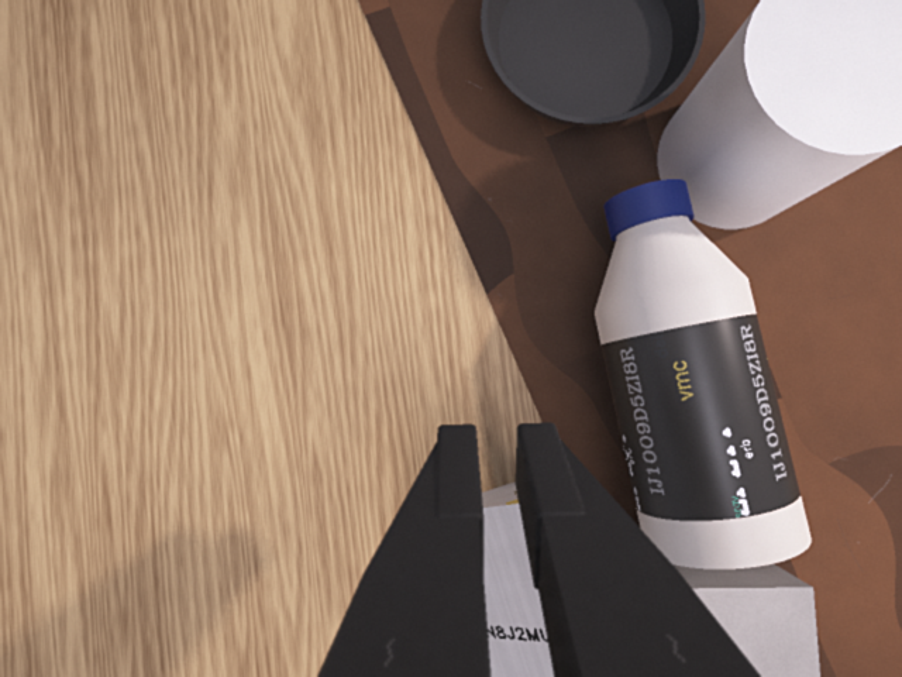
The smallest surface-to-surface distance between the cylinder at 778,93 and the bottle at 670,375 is 0.7 cm.
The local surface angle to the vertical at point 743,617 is 90°.
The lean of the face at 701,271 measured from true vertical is 61°.
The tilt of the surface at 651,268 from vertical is 51°.
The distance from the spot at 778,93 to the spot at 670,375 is 8.9 cm.
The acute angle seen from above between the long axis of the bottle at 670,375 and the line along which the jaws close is 80°.
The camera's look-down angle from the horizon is 85°.
